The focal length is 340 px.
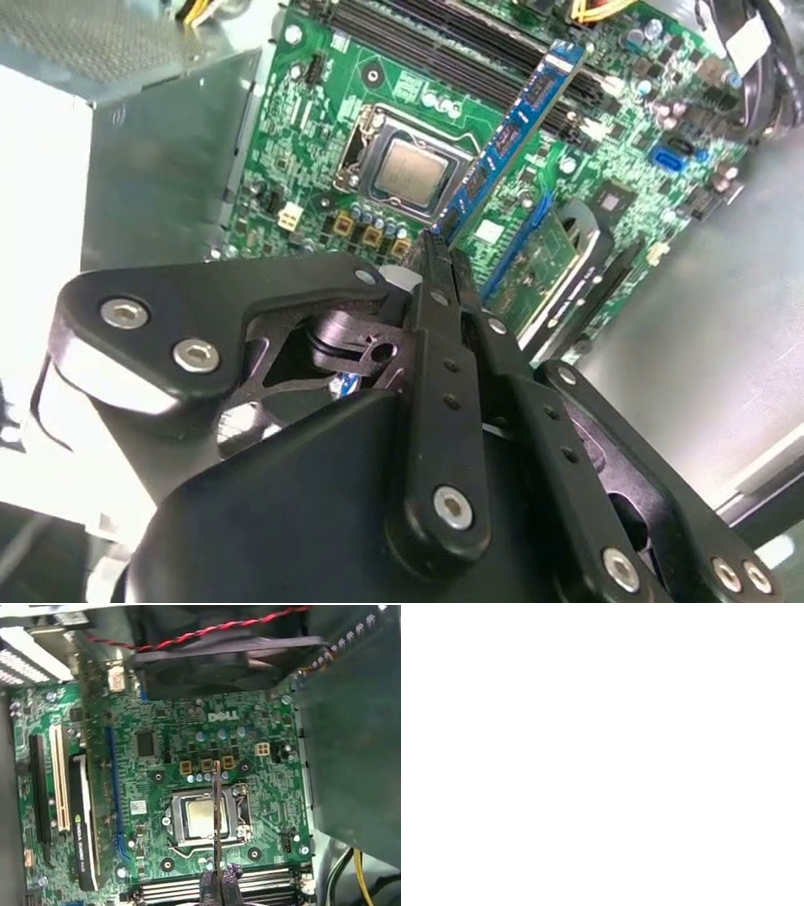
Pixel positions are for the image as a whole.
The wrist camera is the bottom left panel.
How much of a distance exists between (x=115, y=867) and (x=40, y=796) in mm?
87

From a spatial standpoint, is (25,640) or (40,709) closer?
(25,640)

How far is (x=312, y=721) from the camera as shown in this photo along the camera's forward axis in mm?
285

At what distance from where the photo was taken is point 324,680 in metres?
0.253

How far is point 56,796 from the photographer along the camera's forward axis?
0.916ft

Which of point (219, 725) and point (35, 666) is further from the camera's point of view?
point (219, 725)

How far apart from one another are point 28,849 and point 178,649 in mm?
224

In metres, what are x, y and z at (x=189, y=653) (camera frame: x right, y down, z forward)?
(-0.005, -0.046, 0.154)

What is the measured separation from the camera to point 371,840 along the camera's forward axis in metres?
0.212

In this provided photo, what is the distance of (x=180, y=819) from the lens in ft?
0.945

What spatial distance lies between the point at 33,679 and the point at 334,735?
0.238 metres

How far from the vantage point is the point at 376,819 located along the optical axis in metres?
0.203

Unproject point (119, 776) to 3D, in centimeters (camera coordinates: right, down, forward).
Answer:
(-6.9, 1.8, 29.2)

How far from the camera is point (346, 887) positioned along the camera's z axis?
0.308m

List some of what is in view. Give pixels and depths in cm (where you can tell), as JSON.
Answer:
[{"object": "ram", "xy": [216, 809]}, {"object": "black memory slot rails", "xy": [260, 886], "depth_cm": 29.1}, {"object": "fan", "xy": [225, 653]}]

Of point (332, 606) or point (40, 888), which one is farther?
point (40, 888)

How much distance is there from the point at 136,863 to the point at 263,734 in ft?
0.509

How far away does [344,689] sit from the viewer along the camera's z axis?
0.225 metres
